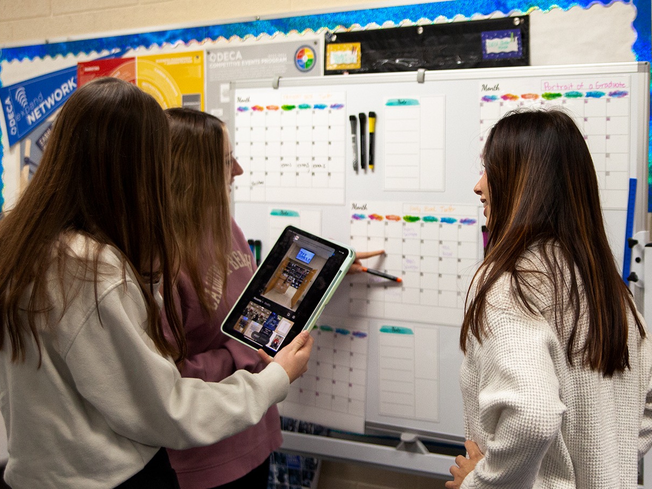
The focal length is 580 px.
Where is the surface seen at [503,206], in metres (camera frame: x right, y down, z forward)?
(0.29, -0.06, 0.96)

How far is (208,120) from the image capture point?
131 cm

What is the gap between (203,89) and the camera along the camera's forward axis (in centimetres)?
190

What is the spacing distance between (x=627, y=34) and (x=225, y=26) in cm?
117

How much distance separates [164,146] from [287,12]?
103cm

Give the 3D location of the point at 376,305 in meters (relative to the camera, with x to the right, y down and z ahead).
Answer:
(0.13, 0.16, 1.54)

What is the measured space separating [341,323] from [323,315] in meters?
0.06

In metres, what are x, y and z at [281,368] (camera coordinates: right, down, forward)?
(-0.08, 0.23, 1.09)

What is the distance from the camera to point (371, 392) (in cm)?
153

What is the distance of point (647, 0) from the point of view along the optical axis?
4.73 feet

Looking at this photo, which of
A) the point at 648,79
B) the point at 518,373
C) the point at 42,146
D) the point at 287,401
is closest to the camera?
the point at 518,373

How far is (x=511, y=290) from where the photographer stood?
2.78ft

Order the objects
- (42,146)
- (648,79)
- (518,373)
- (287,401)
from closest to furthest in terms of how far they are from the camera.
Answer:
1. (518,373)
2. (648,79)
3. (287,401)
4. (42,146)

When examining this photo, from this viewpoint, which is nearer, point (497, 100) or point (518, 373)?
point (518, 373)

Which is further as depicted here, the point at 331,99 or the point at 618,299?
the point at 331,99

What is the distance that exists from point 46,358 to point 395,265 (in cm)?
92

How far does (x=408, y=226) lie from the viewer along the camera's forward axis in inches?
59.4

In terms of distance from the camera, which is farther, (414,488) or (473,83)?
(414,488)

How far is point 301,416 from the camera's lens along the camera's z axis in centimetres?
159

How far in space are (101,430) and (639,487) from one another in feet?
3.95

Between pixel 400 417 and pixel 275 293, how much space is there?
496 mm

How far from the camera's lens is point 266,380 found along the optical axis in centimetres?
104

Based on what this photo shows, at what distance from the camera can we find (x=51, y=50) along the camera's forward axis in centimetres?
212
